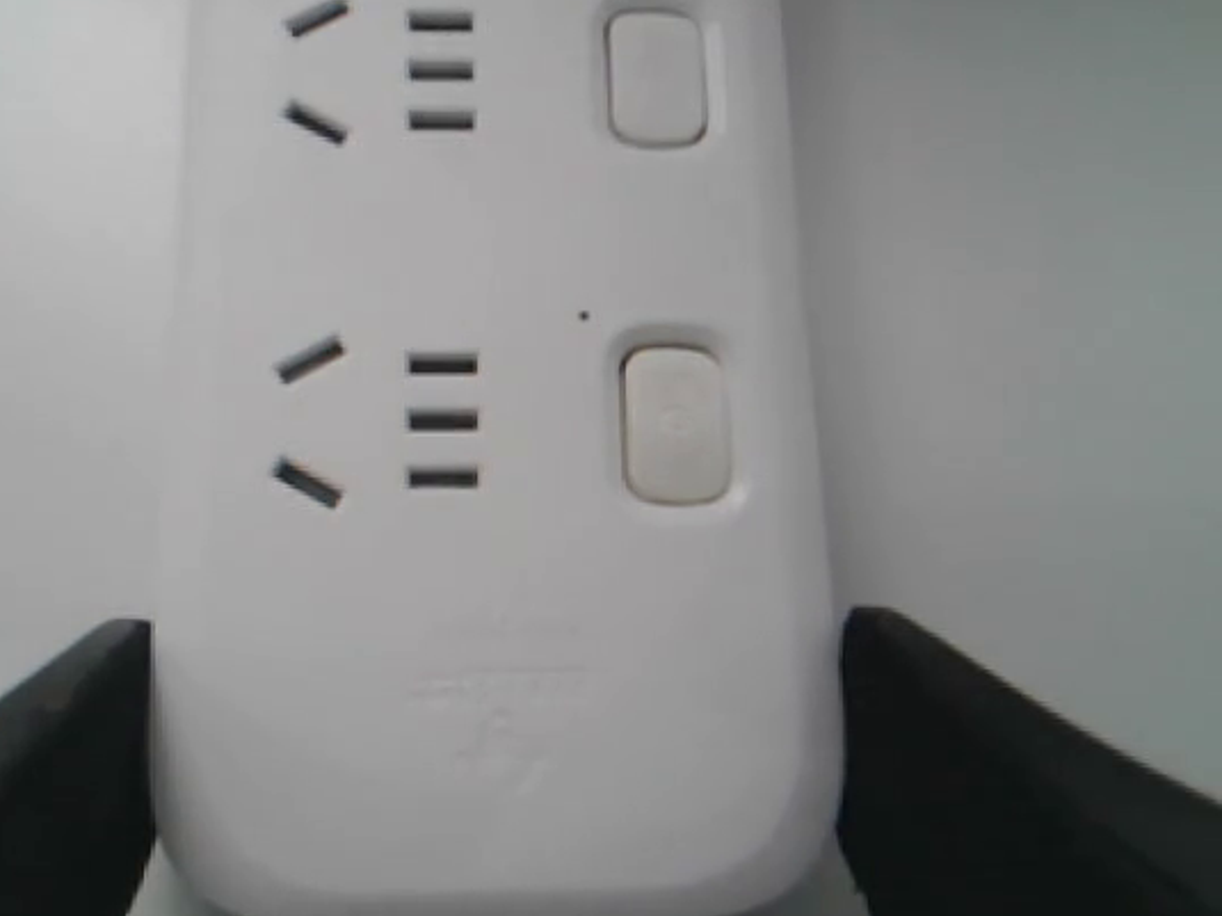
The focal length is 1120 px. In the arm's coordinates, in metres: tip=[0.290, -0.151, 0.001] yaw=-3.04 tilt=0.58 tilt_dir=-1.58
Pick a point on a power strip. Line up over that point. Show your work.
Power strip: pixel (492, 633)
Where the gripper would land: (502, 742)
Error right in the image ≈ -0.002 m
Error up in the image ≈ 0.010 m
Image right, in the arm's axes = (cos(yaw), sin(yaw)) = (cos(-3.04), sin(-3.04)) = (-0.995, -0.101)
Image up, in the arm's axes = (-sin(yaw), cos(yaw)) = (0.101, -0.995)
Move = error right × image right + error up × image up = -0.002 × (-0.995, -0.101) + 0.010 × (0.101, -0.995) = (0.003, -0.010) m
Goal = tip + move = (0.290, -0.151) + (0.003, -0.010) = (0.293, -0.161) m
Distance to move = √(0.003² + (-0.010)²) = 0.010 m
Lined up before moving (within 0.02 m)? 0.010 < 0.02, so yes
